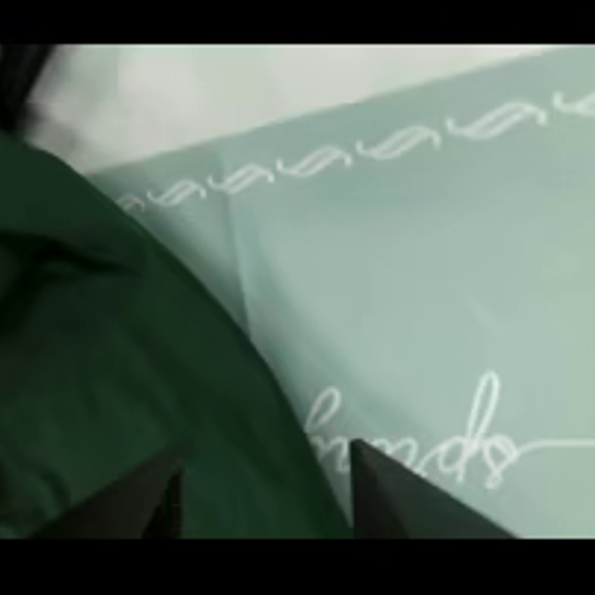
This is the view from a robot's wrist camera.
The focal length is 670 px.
Who is nearer to the camera, pixel x=86, y=360 or pixel x=375, y=469? -> pixel x=375, y=469
Does pixel x=516, y=128 lie beyond 7 inches of the camera? Reply YES or NO. -> YES.
How far into the scene is pixel x=201, y=402, counting from the camera (inches)? Number only. -> 11.1
Which is closer to where the photo was taken from, pixel x=48, y=72 or pixel x=422, y=287? -> pixel x=422, y=287
How distant is pixel x=443, y=240 from pixel x=422, y=287 (inches)? Number only. -> 0.8
How far into the scene is pixel x=443, y=240, counting from the camera (inches)? Number only. -> 10.2
